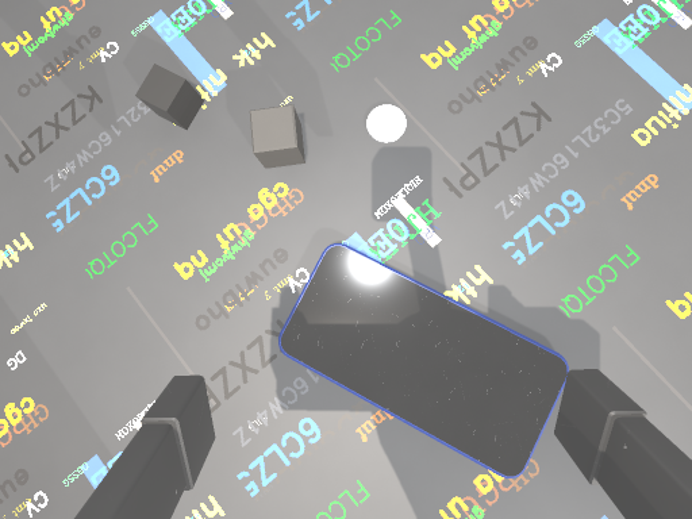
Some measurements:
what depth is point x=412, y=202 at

206mm

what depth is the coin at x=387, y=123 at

211mm

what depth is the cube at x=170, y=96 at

199mm

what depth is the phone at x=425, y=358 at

188mm

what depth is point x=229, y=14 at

228mm

